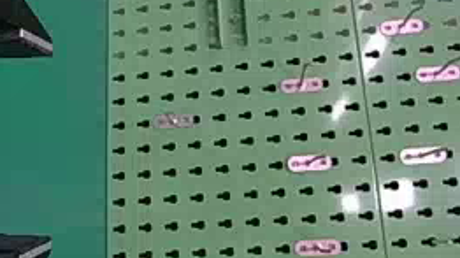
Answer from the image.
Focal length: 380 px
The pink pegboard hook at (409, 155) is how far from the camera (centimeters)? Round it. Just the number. 68
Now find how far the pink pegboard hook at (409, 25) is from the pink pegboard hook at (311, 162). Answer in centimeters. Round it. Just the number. 33
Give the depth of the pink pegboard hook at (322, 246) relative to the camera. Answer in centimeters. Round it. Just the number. 67
